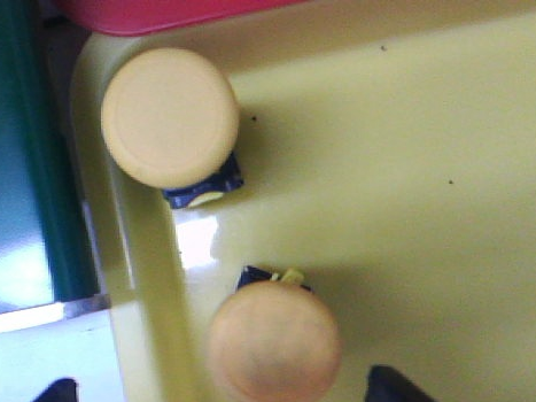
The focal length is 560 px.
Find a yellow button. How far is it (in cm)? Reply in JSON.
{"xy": [170, 106], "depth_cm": 15.5}
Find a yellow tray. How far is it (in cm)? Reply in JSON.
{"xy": [412, 148], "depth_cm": 22.4}
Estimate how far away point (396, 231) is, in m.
0.226
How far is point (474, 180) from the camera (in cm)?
22.3
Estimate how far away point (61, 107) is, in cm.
18.3
